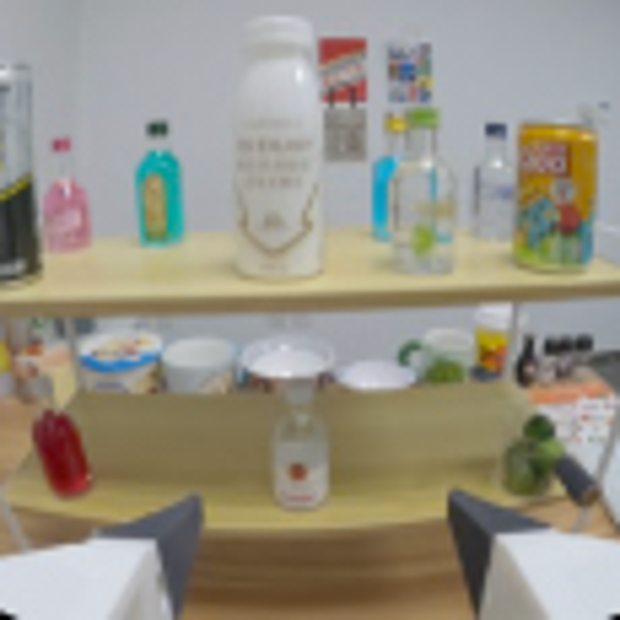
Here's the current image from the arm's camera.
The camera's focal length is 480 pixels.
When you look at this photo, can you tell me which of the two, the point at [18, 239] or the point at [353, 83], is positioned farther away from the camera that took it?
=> The point at [353, 83].
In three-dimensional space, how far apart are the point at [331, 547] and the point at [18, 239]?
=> About 43 centimeters.
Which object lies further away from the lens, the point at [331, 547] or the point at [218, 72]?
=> The point at [218, 72].
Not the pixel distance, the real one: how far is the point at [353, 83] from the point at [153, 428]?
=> About 187 centimeters.
